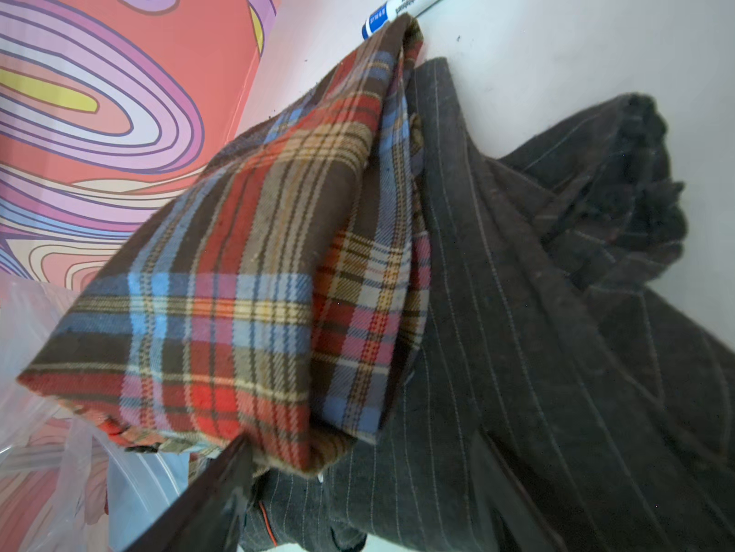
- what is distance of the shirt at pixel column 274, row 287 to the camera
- 9.0 cm
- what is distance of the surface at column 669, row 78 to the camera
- 9.8 cm
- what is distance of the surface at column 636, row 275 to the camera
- 7.7 cm
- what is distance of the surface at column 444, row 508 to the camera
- 9.7 cm
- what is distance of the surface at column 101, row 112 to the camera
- 45.5 cm
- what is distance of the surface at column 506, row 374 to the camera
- 8.9 cm
